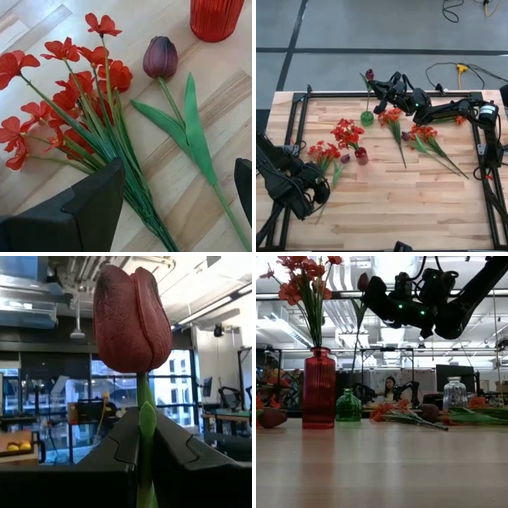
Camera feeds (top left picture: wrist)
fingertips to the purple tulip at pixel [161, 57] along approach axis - 135 mm
